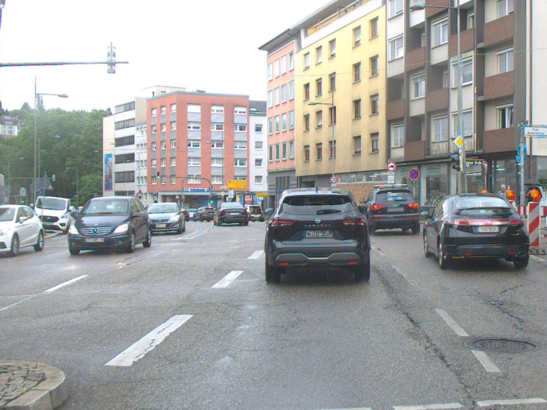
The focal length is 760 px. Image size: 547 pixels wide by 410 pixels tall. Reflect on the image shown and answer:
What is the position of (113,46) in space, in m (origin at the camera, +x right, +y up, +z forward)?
(-5.00, 4.72, 24.35)

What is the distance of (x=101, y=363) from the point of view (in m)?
7.03

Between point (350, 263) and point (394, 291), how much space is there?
0.83 m

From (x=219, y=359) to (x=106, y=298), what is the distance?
5.01m

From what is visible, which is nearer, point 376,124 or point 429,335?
point 429,335

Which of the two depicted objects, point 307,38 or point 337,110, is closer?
point 337,110

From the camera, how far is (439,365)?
6893 millimetres

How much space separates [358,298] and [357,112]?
166ft

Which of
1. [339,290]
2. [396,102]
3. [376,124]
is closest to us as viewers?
[339,290]

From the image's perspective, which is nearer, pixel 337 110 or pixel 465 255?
pixel 465 255

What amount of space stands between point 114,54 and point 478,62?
25551 mm

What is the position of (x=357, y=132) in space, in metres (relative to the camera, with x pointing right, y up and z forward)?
(6.63, 5.49, 60.22)

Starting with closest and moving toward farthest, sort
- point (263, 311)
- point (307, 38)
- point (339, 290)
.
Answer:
point (263, 311)
point (339, 290)
point (307, 38)

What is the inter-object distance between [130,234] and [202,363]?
50.9 feet

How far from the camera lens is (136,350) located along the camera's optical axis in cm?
780

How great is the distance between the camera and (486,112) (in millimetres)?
43194

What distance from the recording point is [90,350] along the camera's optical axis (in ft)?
25.7

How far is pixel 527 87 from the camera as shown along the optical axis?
39.5 metres

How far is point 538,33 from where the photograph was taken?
39.7m

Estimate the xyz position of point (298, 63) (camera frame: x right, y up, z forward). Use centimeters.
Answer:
(241, 1308, 7370)

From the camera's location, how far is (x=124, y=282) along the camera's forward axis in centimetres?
1425

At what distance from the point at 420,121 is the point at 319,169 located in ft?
57.9

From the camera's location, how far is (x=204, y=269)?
634 inches
